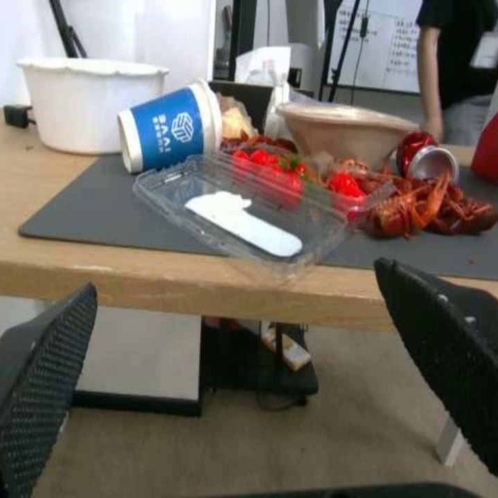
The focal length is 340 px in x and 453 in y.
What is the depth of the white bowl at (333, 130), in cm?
41.8
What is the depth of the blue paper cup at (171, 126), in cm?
40.2
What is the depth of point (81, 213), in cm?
30.2
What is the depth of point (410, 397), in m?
1.26
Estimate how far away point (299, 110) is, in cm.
42.0
